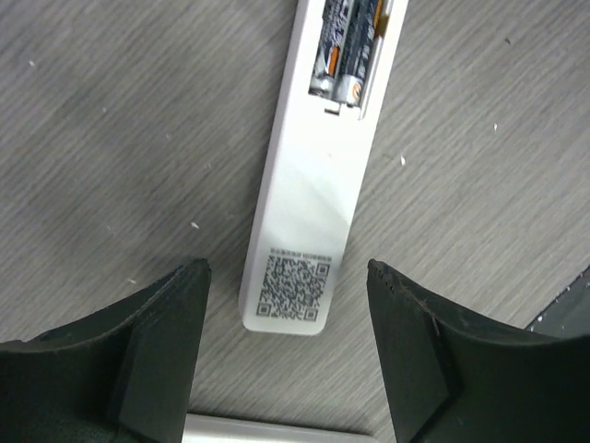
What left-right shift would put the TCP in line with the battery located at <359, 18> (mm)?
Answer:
Right: 26mm.
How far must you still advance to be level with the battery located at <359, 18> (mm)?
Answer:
54mm.
